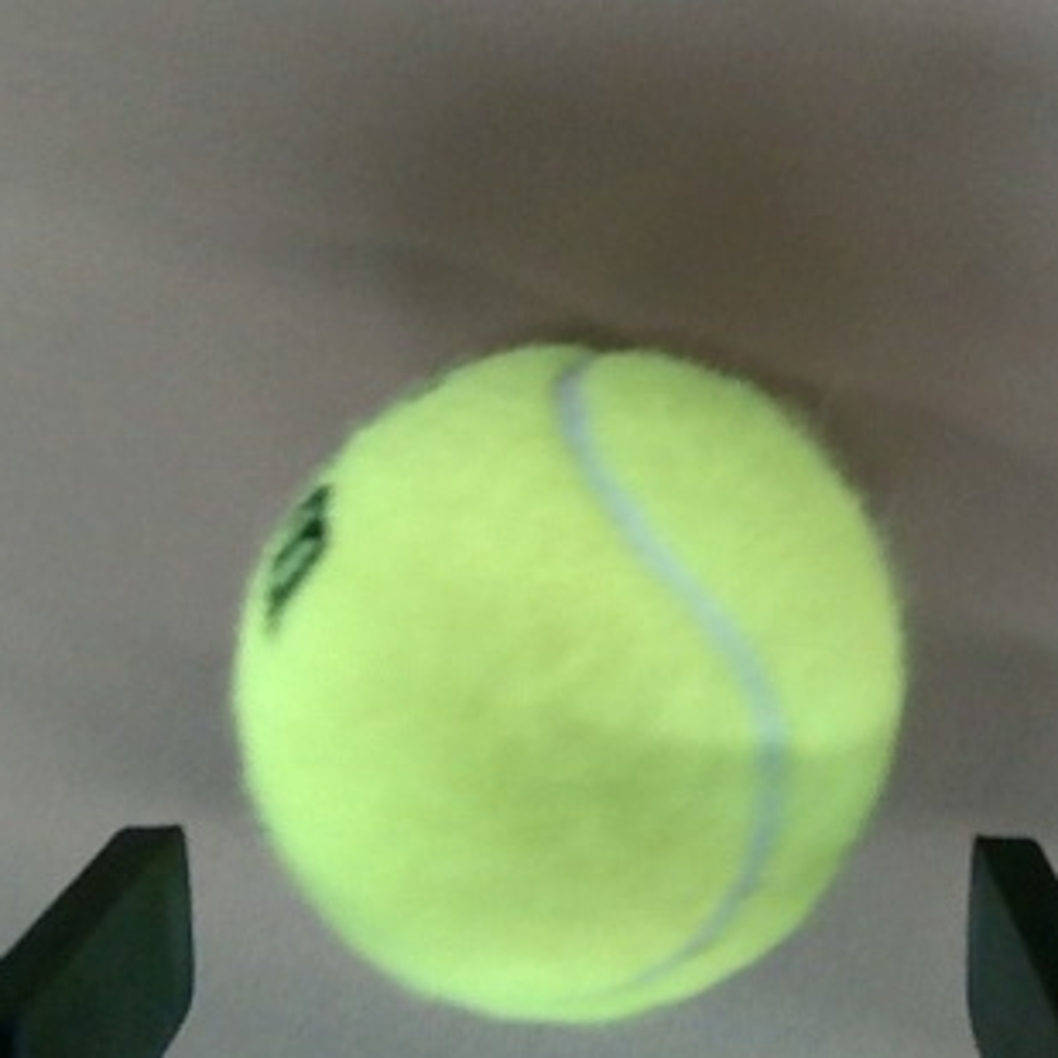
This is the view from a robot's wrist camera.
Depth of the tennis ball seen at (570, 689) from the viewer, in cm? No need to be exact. It's about 12 centimeters away.
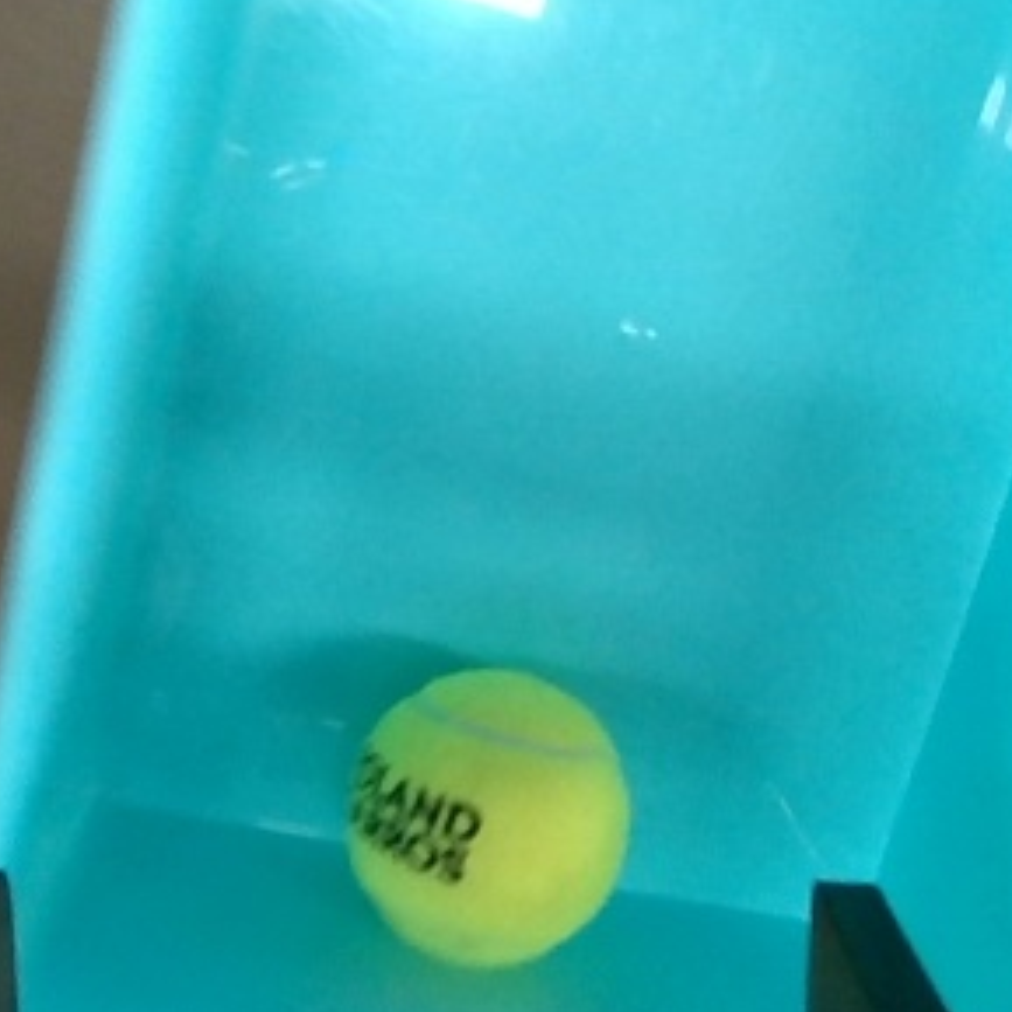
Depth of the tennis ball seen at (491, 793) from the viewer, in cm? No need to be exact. It's about 31 centimeters away.
